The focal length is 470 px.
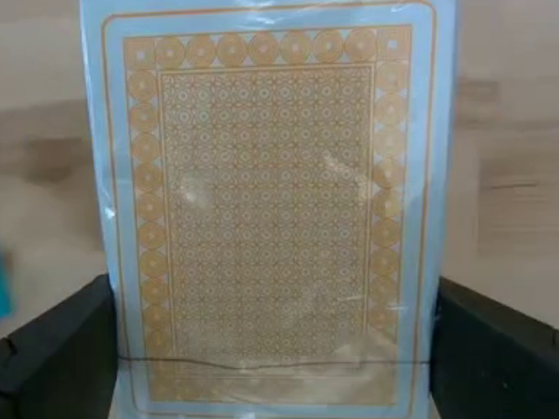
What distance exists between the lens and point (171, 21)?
8.4 cm

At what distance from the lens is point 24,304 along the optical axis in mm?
184

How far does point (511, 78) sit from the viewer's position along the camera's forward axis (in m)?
0.15

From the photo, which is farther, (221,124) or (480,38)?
(480,38)

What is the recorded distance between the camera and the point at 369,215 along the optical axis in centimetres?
9.1

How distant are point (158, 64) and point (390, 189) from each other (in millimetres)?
48

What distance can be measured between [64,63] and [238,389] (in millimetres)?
141

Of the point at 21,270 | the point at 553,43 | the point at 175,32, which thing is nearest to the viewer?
the point at 175,32

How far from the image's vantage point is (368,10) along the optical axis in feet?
0.28

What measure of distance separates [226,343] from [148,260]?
2.3 cm

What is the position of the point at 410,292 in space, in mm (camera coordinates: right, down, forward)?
(25, 16, 94)

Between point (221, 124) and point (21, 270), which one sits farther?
point (21, 270)

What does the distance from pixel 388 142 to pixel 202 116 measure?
34 millimetres

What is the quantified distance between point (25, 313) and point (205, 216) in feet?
0.45

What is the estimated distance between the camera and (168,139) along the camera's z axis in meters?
0.09

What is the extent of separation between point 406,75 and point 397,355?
0.05 metres

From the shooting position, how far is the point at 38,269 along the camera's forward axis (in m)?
0.18

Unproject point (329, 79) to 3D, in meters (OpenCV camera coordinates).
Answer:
(0.008, -0.023, 0.086)

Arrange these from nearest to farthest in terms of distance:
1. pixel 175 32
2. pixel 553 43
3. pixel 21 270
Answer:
pixel 175 32 < pixel 553 43 < pixel 21 270

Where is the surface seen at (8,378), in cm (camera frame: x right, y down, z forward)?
(-3.6, 2.2, 5.8)

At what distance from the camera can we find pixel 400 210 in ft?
0.30

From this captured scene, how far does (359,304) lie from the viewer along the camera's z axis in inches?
3.71
